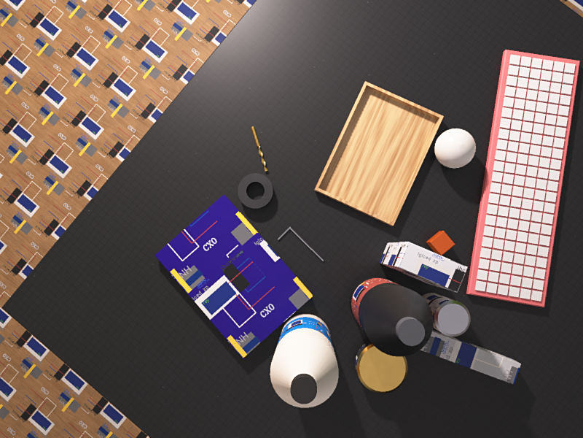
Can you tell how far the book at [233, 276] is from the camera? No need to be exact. 851 millimeters.
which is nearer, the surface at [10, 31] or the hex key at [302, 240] The hex key at [302, 240].
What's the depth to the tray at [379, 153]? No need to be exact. 873 millimeters.
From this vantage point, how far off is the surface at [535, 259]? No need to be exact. 842 millimeters.
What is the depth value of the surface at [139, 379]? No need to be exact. 868 millimeters.
